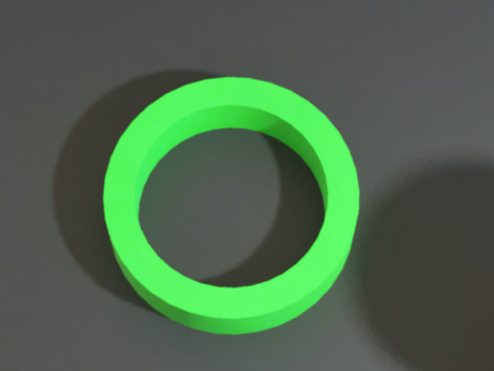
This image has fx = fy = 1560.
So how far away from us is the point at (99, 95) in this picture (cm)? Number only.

65.0

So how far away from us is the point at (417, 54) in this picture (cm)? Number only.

65.7

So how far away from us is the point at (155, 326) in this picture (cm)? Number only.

61.7

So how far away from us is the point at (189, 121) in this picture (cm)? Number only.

62.9

